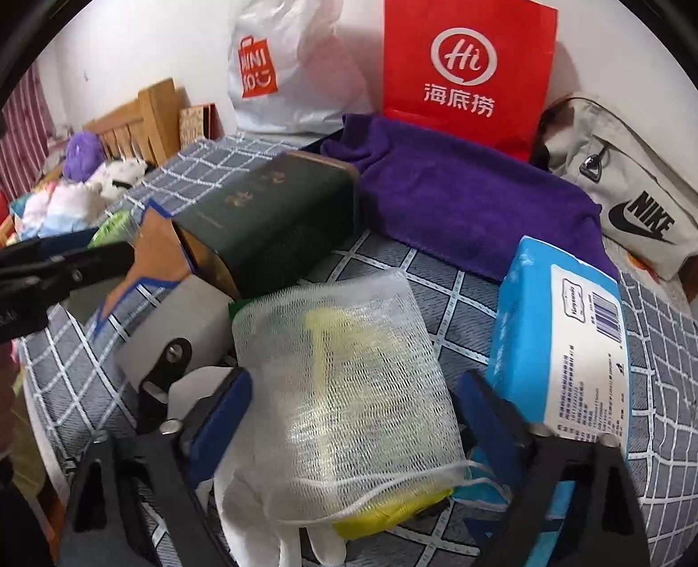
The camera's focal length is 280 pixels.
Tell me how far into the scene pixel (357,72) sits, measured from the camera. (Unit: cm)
32.6 cm.
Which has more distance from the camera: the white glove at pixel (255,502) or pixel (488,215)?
Pixel (488,215).
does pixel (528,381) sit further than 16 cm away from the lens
No.
